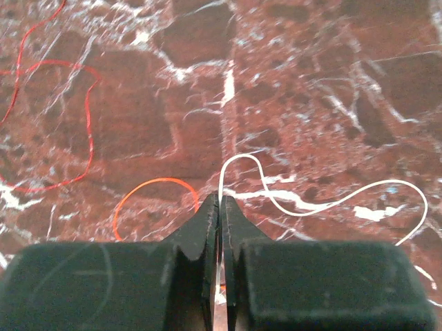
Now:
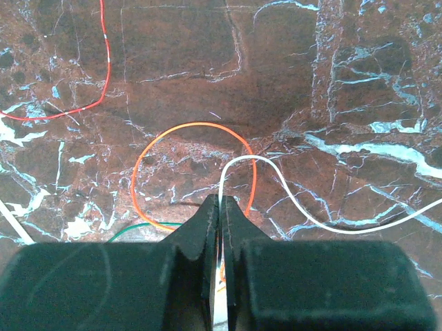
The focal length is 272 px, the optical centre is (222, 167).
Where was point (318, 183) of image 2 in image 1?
hidden
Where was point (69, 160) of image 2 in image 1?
[59, 218]
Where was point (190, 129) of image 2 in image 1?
[146, 189]
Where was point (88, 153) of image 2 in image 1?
[74, 211]
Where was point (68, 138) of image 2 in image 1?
[59, 202]
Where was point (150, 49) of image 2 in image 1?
[119, 140]
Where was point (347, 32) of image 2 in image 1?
[240, 124]
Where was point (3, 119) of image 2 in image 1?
[11, 192]
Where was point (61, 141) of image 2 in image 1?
[54, 204]
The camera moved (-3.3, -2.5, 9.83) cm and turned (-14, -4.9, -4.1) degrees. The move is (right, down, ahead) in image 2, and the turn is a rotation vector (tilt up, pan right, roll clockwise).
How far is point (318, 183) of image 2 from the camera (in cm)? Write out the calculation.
In image 1: hidden, so can't triangulate
Estimated depth: about 19.6 cm
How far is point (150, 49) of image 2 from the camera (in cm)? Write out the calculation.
In image 1: (119, 140)
Lens distortion: small
Corrected for the turn = (119, 140) rotated by (14, 4.9, 4.1) degrees = (144, 65)
Disparity in y = 65 - 49 = 16 px
Pixels from centre = 65 - 167 = -102 px
Depth = (focal length * move down - pixels from centre * move ahead) / disparity = (272 * (-2.5) - (-102) * 9.83) / 16 = (-680 - (-1002.66)) / 16 = 322.66 / 16 = 20.2 cm
